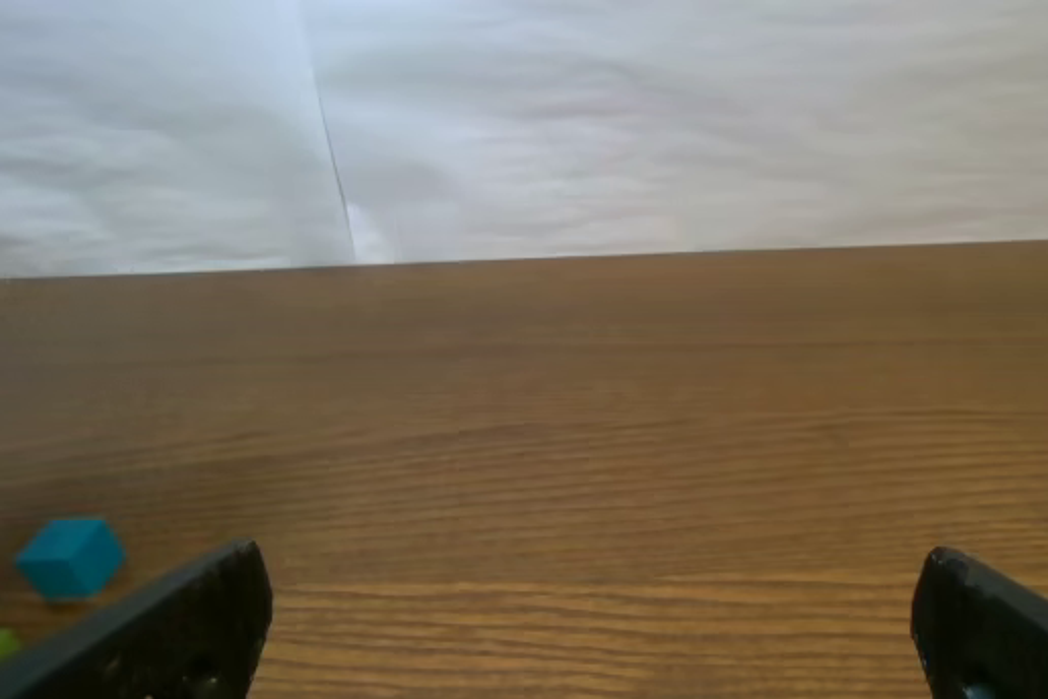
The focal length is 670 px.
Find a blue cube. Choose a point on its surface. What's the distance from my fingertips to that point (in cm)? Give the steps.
Where the fingertips would meet: at (588, 578), depth ~ 9.9 cm
Blue cube: at (72, 553), depth ~ 30.8 cm
Forward = object depth - fingertip depth = 30.8 - 9.9 = 20.9 cm
Right of the fingertips ~ -24.0 cm
Down from the fingertips ~ 5.4 cm
Total distance = sqrt(forward**2 + right**2 + down**2) = sqrt(20.9**2 + (-24.0)**2 + 5.4**2) = 32.3 cm
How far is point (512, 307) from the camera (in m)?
0.548
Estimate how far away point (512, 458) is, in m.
0.390
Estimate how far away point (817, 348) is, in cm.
47.4
